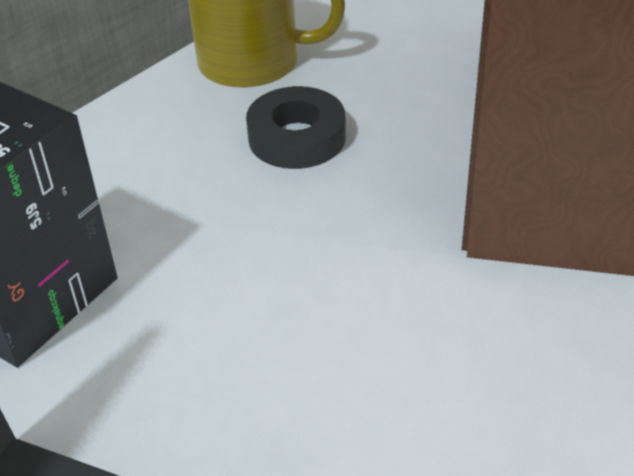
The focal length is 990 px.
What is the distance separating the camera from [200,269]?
0.575 metres

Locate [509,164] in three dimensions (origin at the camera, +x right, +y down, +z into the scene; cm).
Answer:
(10.3, -3.9, 52.1)

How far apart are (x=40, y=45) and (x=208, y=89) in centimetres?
26.6

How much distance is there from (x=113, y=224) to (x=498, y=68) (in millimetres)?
258

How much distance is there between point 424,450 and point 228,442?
9.6cm

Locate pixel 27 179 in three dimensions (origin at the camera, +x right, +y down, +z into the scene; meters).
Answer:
(-0.139, -0.028, 0.479)

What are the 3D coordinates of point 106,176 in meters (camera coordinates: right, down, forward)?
(-0.135, -0.040, 0.639)

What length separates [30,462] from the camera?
1.541ft

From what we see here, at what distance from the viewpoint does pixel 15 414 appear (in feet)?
1.658

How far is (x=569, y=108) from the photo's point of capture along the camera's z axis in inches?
19.28

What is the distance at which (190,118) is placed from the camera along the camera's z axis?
26.82 inches

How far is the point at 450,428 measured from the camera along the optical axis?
488mm

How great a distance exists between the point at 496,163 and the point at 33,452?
0.901 feet

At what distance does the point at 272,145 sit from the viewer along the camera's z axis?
0.629 meters

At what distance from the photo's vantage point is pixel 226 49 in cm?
68.5

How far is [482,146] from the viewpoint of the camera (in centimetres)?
51.7
